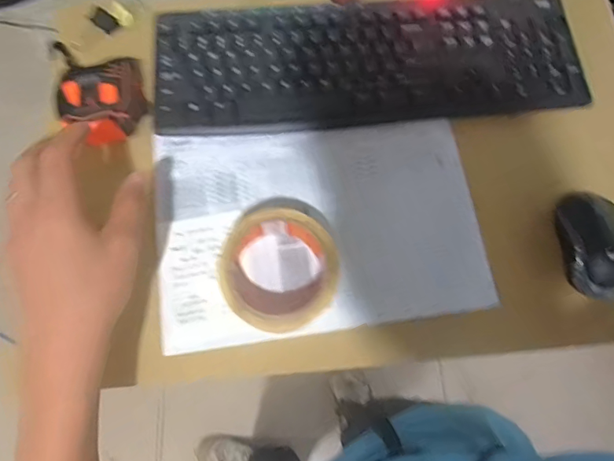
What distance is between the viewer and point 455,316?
44.5cm

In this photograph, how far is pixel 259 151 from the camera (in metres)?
0.458

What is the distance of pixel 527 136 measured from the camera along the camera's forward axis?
478mm

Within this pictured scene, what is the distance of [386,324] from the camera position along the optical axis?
446 mm

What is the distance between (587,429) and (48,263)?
1.584 metres

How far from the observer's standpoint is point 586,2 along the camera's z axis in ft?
1.649

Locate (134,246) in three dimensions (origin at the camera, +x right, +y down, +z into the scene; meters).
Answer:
(-0.119, 0.010, 0.329)

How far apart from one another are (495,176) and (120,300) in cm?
37.6

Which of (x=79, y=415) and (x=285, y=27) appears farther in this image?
(x=285, y=27)

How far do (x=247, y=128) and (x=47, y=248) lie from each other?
0.699ft

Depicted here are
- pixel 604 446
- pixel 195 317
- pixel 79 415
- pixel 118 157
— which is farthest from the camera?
pixel 604 446

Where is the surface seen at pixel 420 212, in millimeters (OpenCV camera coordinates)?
(108, -19, 455)

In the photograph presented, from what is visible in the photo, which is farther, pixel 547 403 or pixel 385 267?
pixel 547 403

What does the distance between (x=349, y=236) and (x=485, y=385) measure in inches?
49.13

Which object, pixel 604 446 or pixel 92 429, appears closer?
pixel 92 429

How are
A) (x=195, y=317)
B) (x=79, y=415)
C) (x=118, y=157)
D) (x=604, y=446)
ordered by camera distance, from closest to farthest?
1. (x=79, y=415)
2. (x=195, y=317)
3. (x=118, y=157)
4. (x=604, y=446)

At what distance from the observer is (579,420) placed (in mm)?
1451

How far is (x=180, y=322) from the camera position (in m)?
0.416

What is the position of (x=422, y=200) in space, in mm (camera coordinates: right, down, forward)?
(110, -30, 457)

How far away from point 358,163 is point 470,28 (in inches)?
7.52

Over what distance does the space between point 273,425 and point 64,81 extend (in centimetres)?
126.3

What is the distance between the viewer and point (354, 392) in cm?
144.4

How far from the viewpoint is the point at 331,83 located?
1.498ft
